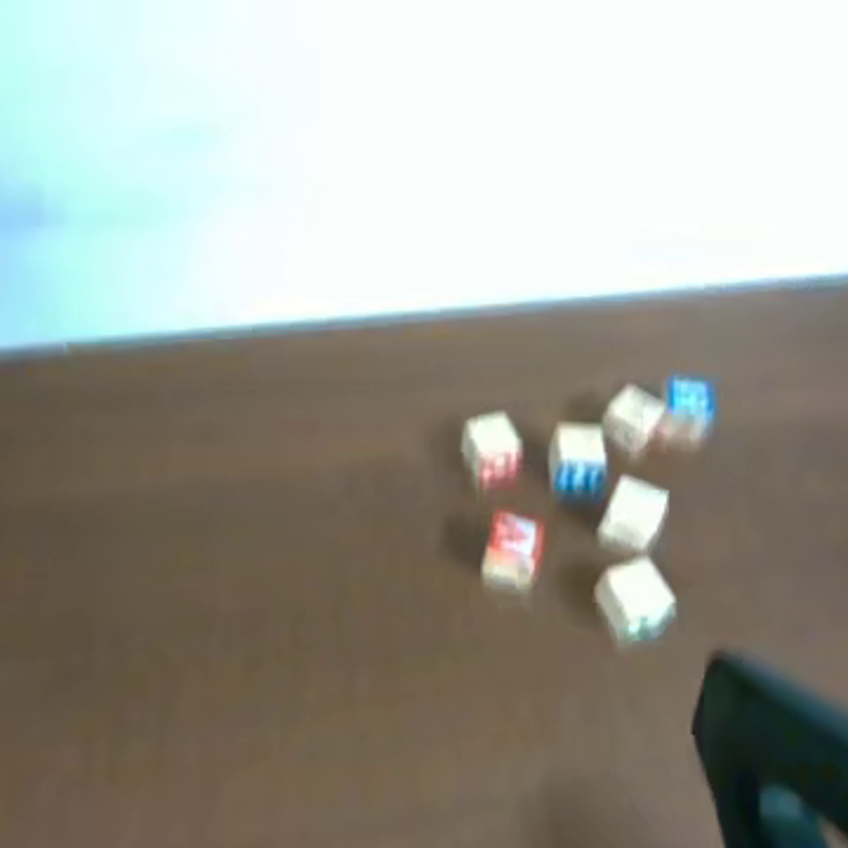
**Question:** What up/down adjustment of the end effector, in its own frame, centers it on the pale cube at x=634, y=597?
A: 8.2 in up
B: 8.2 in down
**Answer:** B: 8.2 in down

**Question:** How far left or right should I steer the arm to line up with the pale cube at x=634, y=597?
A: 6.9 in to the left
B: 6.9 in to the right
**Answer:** B: 6.9 in to the right

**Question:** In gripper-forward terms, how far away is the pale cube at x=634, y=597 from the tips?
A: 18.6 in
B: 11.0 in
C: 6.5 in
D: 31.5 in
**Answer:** B: 11.0 in

